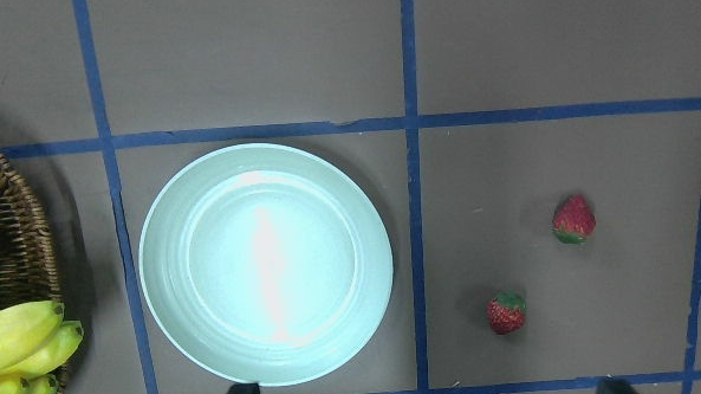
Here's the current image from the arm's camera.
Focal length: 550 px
Prompt: Say the robot moves its gripper 200 mm forward in the direction it's pointing. Would the fingertips end up past where they'd be level with the small red strawberry at (x=505, y=310)?
Response: no

Prompt: in this photo, which way does the small red strawberry at (x=505, y=310) have to slide to end up at the plate at (x=266, y=272): right or left?
Response: left

